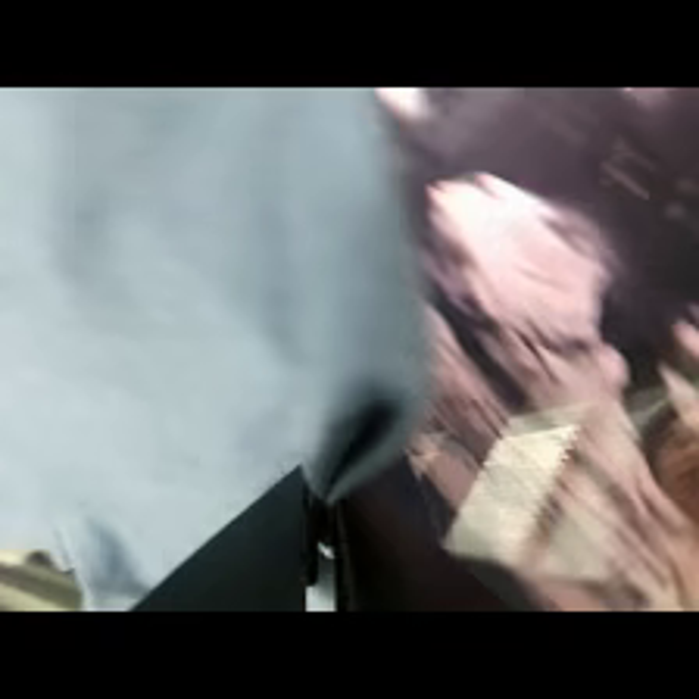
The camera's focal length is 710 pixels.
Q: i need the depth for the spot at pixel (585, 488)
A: roughly 0.158 m
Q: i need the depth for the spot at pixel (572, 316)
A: roughly 0.128 m
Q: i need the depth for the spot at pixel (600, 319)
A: roughly 0.125 m
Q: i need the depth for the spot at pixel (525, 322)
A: roughly 0.134 m
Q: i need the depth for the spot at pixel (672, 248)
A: roughly 0.109 m
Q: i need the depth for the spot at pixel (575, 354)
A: roughly 0.133 m
